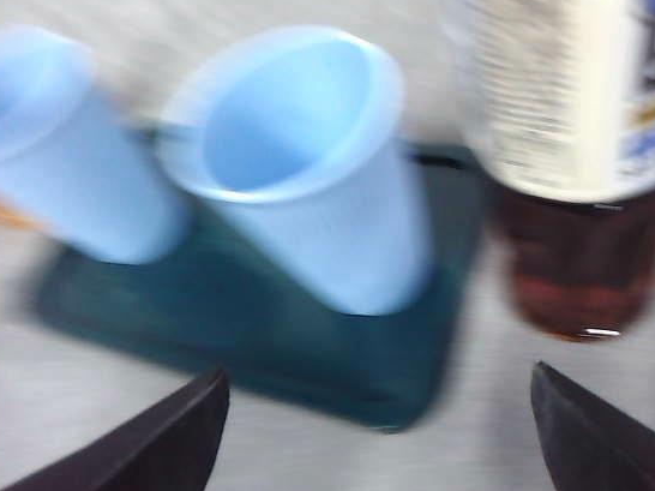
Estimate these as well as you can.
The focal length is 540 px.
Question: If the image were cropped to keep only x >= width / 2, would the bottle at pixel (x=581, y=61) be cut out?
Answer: no

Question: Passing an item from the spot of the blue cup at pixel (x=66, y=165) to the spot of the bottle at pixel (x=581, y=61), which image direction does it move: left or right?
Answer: right

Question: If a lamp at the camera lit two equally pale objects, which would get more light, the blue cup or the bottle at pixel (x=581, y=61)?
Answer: the bottle

